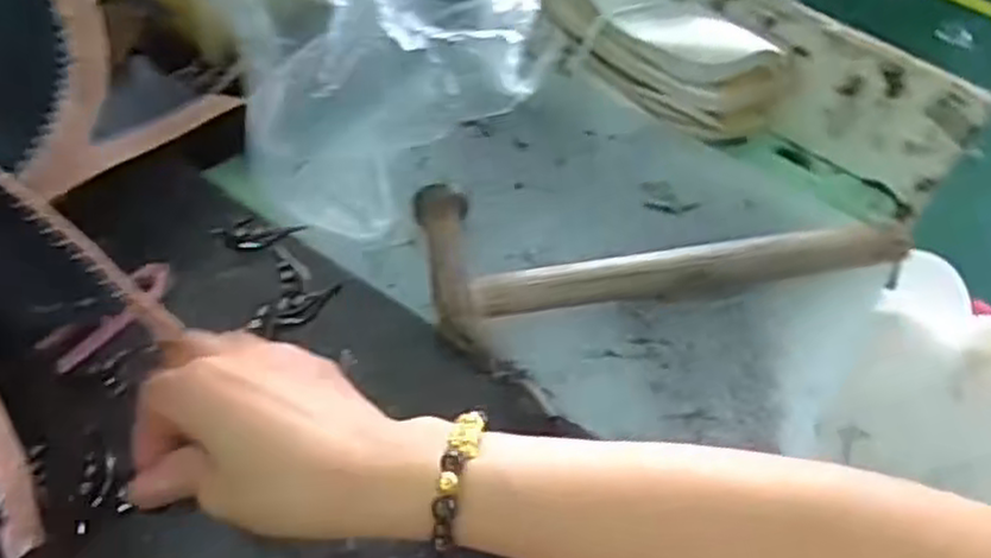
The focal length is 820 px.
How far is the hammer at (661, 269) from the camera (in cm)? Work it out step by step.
Opposite edges: (414, 210), (903, 257)
Physical size across the line of sight ~ 25.6 cm
Size in the image = sqrt((903 - 414)**2 + (257 - 210)**2) = 491 px
Distance from the camera = focal length * physical size / size in the image = 820 * 25.6 / 491 = 42.8 cm
